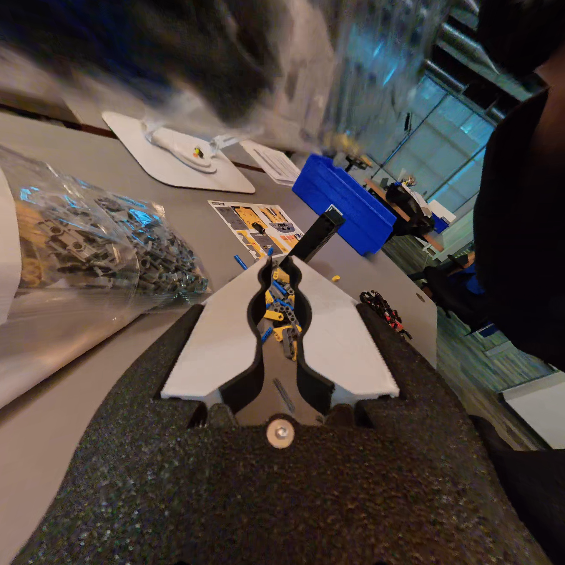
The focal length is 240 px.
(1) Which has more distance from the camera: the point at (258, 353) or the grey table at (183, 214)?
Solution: grey table at (183, 214)
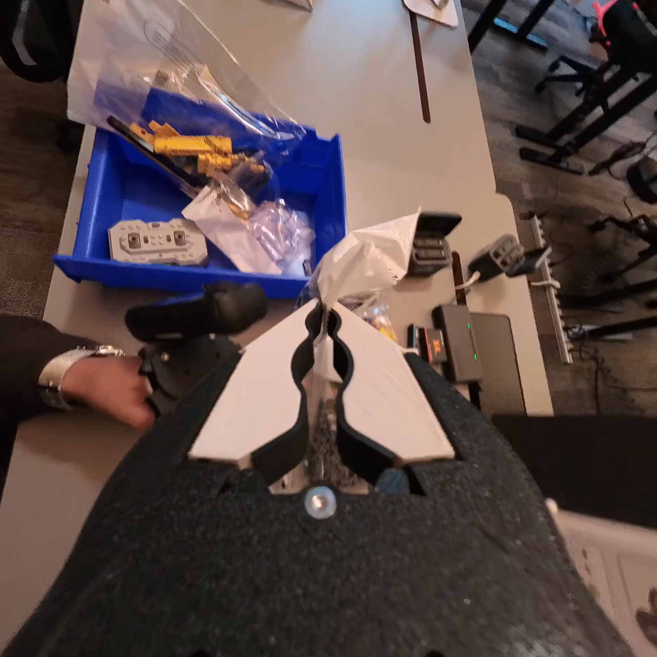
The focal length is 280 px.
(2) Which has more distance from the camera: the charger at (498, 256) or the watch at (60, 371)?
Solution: charger
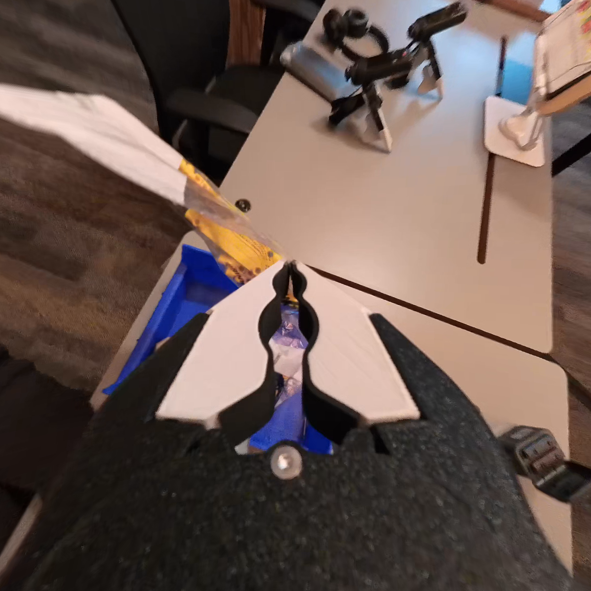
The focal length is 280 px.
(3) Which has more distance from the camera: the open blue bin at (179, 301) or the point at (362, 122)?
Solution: point at (362, 122)
